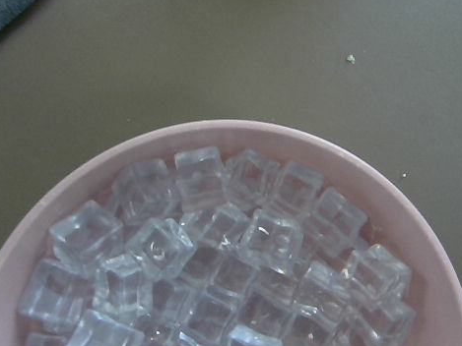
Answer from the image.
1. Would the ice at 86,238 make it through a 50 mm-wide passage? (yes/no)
Yes
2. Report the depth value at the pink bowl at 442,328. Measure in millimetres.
198
